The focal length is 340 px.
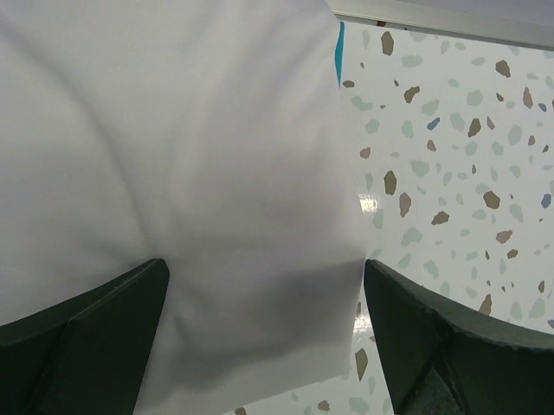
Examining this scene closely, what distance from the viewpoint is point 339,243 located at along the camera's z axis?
0.162 meters

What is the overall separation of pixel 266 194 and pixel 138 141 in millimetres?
58

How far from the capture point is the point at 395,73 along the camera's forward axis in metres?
0.288

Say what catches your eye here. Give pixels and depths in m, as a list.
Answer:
- white t-shirt [173, 173]: 0.144 m

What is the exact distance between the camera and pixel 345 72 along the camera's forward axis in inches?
10.83

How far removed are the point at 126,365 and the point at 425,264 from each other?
25.9 cm

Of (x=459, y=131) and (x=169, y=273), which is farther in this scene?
(x=459, y=131)

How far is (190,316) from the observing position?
5.83 inches

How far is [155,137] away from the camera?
141 millimetres

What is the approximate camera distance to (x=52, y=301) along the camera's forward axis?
133mm

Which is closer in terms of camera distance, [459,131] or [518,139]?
[459,131]

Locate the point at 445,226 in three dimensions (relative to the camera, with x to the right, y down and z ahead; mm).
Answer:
(147, 15, 303)

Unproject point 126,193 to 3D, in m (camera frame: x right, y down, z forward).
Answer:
(-0.065, -0.007, 0.140)

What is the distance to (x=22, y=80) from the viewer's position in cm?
12.9

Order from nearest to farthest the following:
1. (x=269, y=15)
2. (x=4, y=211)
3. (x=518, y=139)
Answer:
(x=4, y=211) → (x=269, y=15) → (x=518, y=139)

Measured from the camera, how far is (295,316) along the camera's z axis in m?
0.160

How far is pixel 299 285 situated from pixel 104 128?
108mm
